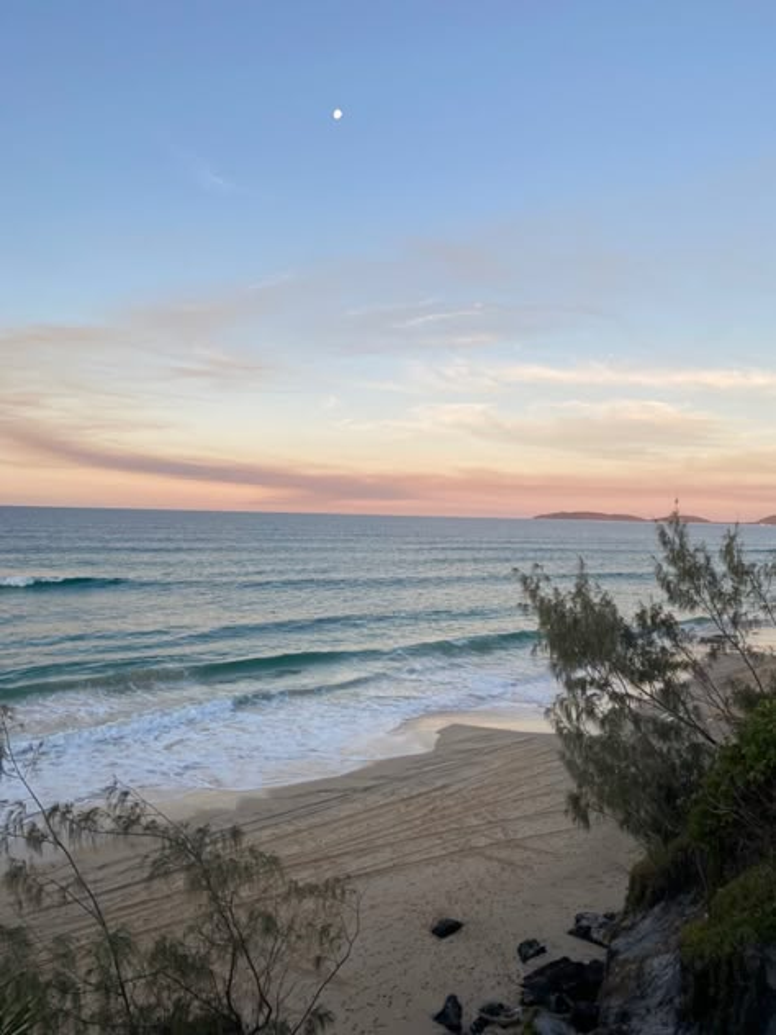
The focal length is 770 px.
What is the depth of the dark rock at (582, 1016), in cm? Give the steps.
Edges: (583, 1001), (583, 1034)
Physical size ≈ 29.8 cm
Apparent size = 1034 − 1001 = 33 px
Distance = focal length × physical size ÷ apparent size = 770 × 29.8 ÷ 33 = 695.3 cm
